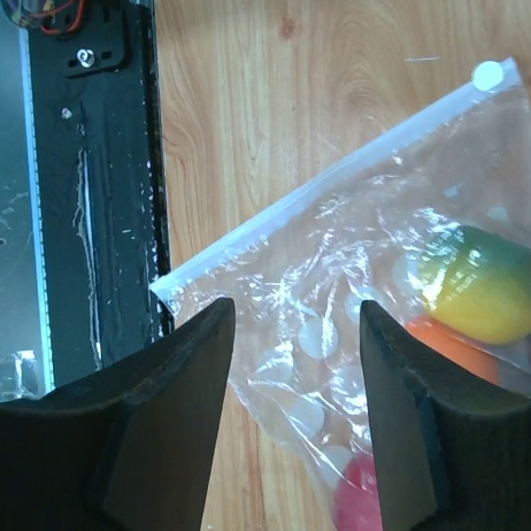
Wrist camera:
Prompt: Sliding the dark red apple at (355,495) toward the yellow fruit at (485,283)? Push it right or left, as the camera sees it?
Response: right

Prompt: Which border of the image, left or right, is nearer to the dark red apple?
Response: right

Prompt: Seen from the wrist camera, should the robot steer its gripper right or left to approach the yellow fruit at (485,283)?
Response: right

